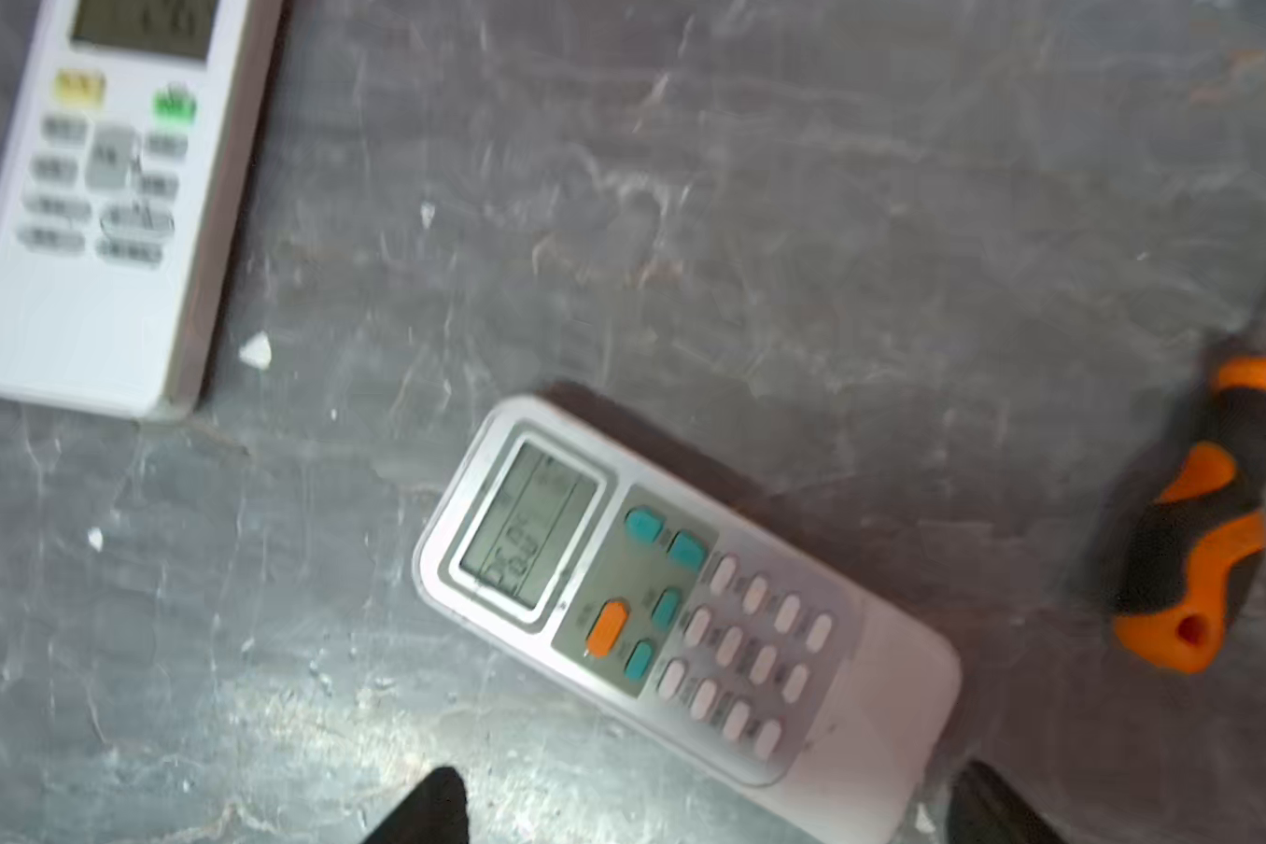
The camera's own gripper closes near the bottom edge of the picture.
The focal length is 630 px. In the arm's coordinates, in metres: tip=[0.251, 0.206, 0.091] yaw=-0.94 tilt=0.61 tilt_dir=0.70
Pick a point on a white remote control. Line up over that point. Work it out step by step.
White remote control: pixel (721, 641)
Spot straight below the gripper: (706, 704)
Error right in the image ≈ 0.004 m
Error up in the image ≈ 0.014 m
Image right, in the arm's axes = (cos(yaw), sin(yaw)) = (cos(-0.94), sin(-0.94)) = (0.590, -0.808)
Image up, in the arm's axes = (-sin(yaw), cos(yaw)) = (0.808, 0.590)
Move = error right × image right + error up × image up = 0.004 × (0.590, -0.808) + 0.014 × (0.808, 0.590) = (0.014, 0.005) m
Target = tip + move = (0.251, 0.206) + (0.014, 0.005) = (0.265, 0.211) m
Distance to move = √(0.014² + 0.005²) = 0.015 m
Lined up already (within 0.02 m)? 0.015 < 0.02, so yes
